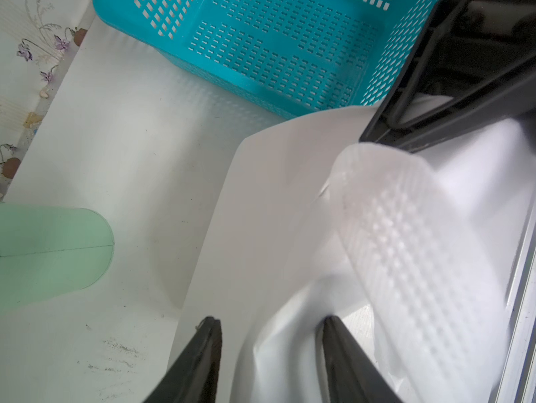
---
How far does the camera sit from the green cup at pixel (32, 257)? Roughly 21.7 cm from the viewpoint.
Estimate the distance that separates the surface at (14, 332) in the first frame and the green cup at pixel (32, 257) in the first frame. Around 20.0 cm, point to point.
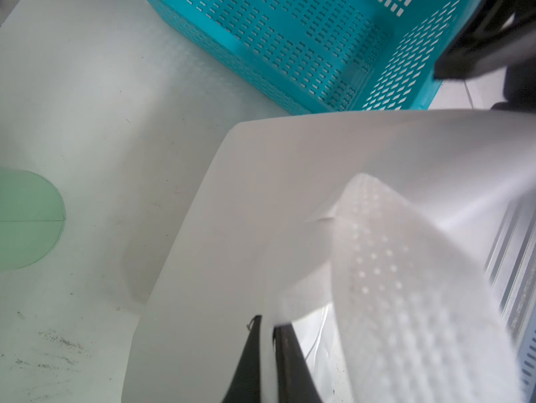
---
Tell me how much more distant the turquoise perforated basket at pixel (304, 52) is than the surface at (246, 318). by 12.1 cm
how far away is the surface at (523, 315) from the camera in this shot 32.0 cm from the camera.
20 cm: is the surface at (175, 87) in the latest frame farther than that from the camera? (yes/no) Yes
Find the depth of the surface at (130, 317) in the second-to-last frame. It's about 31.3 cm away.
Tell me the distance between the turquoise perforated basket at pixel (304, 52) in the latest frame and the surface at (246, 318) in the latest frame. About 31.7 cm.
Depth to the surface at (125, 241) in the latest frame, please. Estimated at 27.7 cm.
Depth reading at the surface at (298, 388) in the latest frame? Its depth is about 6.0 cm.
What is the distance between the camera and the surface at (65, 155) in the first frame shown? It's 34.2 cm away.
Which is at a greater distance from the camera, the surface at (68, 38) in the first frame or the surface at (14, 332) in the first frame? I think the surface at (68, 38) in the first frame.
